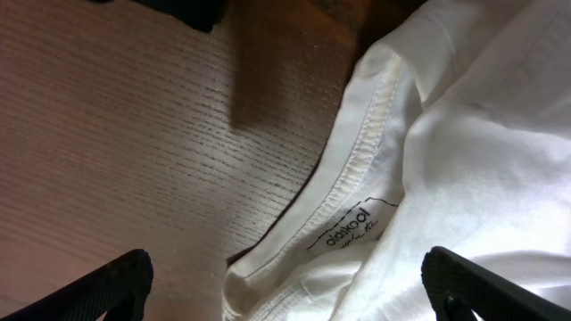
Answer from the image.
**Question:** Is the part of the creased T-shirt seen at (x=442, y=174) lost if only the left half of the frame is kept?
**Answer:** Yes

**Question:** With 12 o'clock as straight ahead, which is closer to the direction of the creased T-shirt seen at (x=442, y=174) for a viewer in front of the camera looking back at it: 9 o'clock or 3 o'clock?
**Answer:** 9 o'clock

